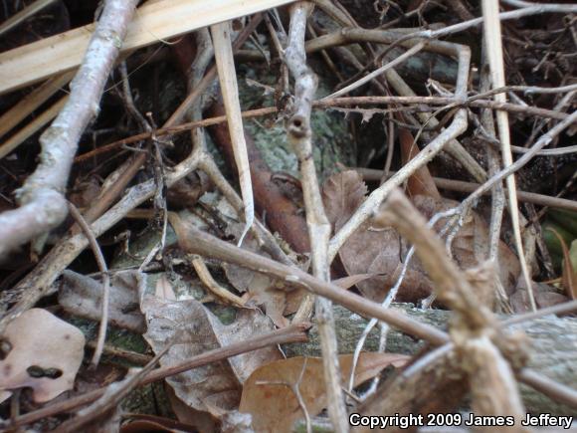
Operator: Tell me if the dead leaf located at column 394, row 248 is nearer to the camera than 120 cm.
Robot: yes
